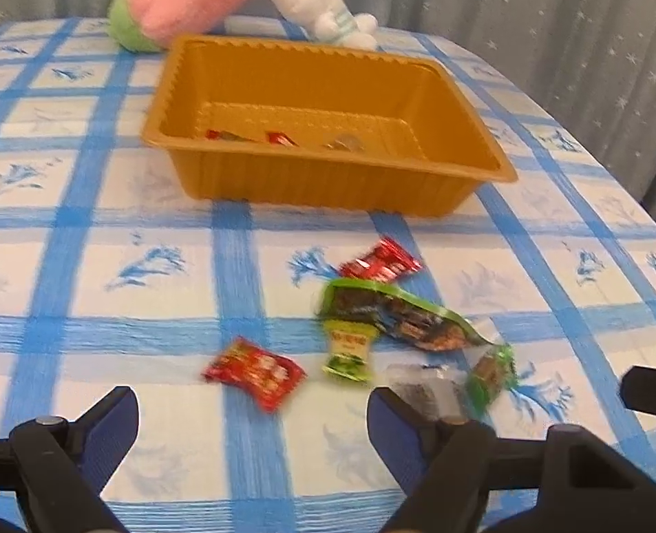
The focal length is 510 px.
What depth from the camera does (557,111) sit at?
1152 mm

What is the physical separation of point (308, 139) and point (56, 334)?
289 mm

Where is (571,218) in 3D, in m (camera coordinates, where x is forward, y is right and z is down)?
(0.460, 0.239, -0.046)

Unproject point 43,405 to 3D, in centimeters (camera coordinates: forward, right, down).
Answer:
(22.5, -14.3, 7.1)

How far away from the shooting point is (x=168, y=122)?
1.147 feet

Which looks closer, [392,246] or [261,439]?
[261,439]

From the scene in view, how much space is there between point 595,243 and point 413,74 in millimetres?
245

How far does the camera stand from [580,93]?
43.57 inches

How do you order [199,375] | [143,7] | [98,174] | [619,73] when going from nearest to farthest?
1. [199,375]
2. [98,174]
3. [143,7]
4. [619,73]

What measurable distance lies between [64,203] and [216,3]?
0.358m

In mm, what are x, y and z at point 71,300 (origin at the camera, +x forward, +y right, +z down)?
(279, -152, 20)

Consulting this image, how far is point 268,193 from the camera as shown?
0.375m

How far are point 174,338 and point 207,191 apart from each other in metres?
0.133

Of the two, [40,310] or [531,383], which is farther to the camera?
[531,383]

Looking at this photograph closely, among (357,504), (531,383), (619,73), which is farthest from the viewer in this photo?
(619,73)

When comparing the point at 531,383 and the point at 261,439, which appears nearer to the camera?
the point at 261,439

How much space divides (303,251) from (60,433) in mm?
270

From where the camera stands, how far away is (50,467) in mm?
71

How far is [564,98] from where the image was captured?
1.123 m

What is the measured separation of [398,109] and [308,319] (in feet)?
0.982

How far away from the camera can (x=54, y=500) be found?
63mm

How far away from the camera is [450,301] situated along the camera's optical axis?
0.343 m

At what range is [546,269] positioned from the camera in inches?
15.38
